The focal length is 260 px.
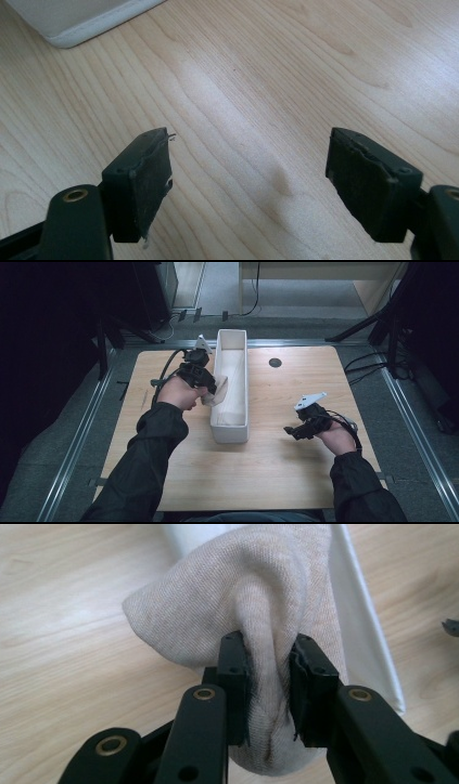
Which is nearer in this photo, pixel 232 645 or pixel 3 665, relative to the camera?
pixel 232 645

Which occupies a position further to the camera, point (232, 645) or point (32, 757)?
point (32, 757)

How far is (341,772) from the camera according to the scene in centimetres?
7.1

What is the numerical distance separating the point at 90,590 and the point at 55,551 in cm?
4.4

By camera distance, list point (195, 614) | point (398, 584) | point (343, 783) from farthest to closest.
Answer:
point (398, 584) → point (195, 614) → point (343, 783)

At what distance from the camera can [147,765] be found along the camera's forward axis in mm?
67

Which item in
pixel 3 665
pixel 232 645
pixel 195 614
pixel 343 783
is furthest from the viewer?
pixel 3 665

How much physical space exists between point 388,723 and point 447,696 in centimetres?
32.9

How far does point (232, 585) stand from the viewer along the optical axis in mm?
111

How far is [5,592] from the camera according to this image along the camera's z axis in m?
0.230

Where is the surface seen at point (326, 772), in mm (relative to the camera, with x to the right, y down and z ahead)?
(104, 128, 281)

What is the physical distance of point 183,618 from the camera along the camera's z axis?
12.2 centimetres

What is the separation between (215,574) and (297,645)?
44 millimetres

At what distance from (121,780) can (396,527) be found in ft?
1.159

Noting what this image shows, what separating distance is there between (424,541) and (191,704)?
351 millimetres

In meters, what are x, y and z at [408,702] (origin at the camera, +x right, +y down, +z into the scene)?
(0.206, 0.055, 0.294)

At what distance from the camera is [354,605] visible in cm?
18.9

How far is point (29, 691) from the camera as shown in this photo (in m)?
0.236

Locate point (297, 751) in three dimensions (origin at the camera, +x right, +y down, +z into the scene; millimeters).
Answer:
(26, 37, 100)

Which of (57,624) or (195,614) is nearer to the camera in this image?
(195,614)

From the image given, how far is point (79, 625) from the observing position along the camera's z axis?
240 millimetres

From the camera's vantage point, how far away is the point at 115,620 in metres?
0.244

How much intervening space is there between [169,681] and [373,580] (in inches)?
9.53
